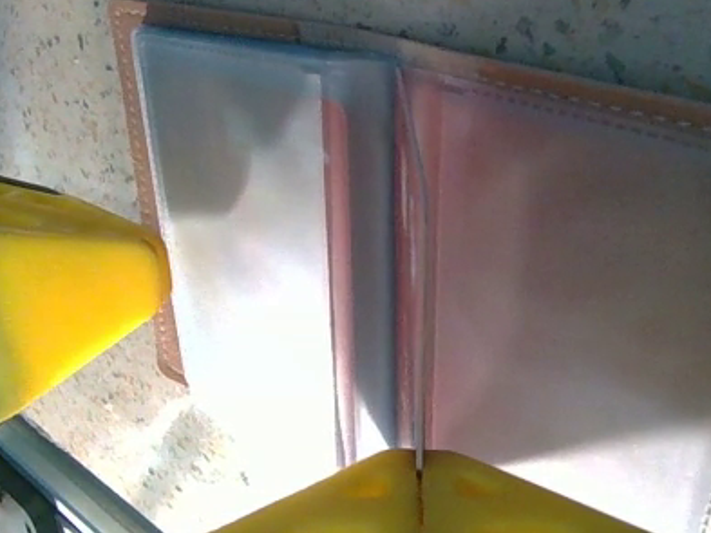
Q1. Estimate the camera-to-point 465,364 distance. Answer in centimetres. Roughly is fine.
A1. roughly 13 centimetres

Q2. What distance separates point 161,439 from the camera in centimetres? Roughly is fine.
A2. roughly 25 centimetres

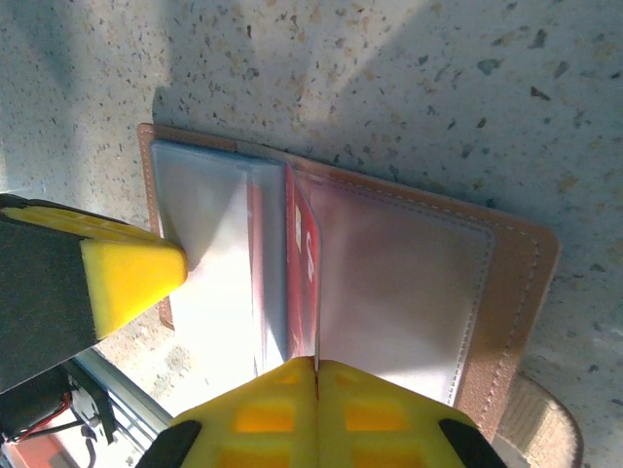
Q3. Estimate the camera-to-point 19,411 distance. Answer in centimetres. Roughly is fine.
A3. roughly 36 centimetres

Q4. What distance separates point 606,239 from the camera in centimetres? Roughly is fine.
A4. roughly 8 centimetres

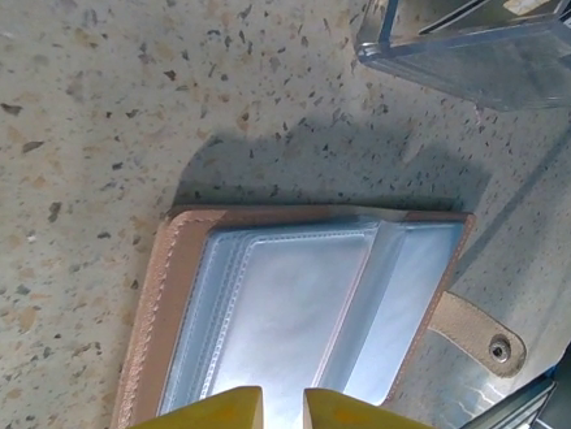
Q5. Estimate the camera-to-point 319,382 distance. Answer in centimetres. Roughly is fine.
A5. roughly 18 centimetres

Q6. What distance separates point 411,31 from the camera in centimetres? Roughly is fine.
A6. roughly 15 centimetres

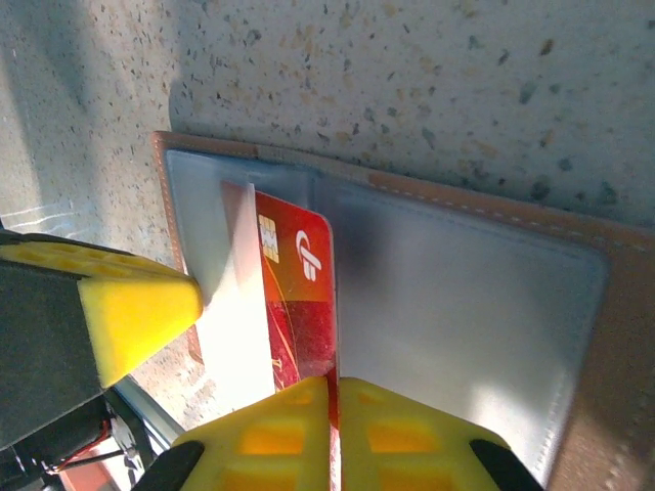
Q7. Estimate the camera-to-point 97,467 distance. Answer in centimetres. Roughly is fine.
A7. roughly 56 centimetres

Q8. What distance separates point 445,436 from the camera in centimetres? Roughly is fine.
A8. roughly 6 centimetres

